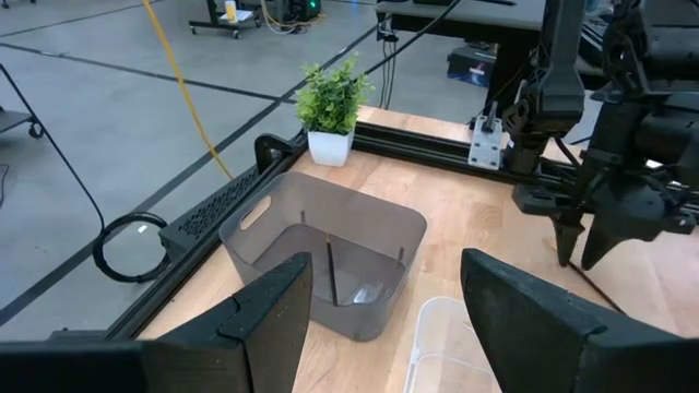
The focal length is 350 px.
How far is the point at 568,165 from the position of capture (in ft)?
1.923

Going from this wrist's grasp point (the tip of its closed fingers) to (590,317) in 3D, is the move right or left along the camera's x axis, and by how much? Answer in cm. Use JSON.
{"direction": "right", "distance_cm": 3.3}

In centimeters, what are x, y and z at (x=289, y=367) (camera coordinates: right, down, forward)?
(-1.5, 3.9, 8.3)

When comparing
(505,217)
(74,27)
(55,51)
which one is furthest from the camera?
(74,27)

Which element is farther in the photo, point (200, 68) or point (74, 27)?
point (74, 27)

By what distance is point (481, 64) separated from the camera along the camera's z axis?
299.3cm

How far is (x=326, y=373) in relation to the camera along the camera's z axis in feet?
1.113

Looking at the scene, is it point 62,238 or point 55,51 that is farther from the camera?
point 55,51

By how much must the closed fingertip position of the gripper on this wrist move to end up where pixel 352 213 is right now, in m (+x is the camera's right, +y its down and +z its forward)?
(-0.010, -0.003, 0.333)

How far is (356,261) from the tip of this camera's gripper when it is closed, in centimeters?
34.1

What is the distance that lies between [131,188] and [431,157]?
1.904 meters

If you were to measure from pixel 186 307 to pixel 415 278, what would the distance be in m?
0.266

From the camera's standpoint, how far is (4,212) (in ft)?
5.811

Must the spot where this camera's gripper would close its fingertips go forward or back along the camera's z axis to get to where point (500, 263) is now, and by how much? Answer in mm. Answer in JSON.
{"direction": "back", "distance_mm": 18}

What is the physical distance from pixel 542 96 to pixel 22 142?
3.012 metres

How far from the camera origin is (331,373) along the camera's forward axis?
33.9 cm

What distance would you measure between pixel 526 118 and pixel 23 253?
2056 mm

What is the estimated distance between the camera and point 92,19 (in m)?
4.451

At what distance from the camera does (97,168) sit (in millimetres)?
2077

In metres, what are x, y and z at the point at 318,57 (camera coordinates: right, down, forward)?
(-0.341, -1.432, 3.532)

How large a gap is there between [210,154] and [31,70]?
2.430 metres

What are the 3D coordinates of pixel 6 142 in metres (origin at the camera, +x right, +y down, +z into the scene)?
(-2.245, -0.375, 2.271)

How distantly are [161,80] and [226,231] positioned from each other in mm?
3277

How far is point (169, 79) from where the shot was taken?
10.205ft

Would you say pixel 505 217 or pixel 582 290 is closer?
pixel 582 290

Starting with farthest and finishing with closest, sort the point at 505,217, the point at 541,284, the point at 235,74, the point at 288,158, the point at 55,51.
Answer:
the point at 55,51 > the point at 235,74 > the point at 288,158 > the point at 505,217 > the point at 541,284

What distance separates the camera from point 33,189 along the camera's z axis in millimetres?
1913
